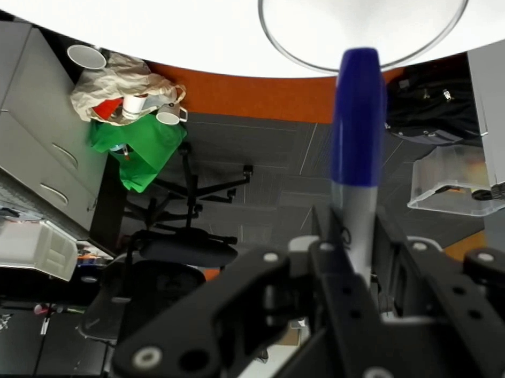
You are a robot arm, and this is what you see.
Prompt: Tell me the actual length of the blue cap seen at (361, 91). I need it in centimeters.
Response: 4.8 centimetres

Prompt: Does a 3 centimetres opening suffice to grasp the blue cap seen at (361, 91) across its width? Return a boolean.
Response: true

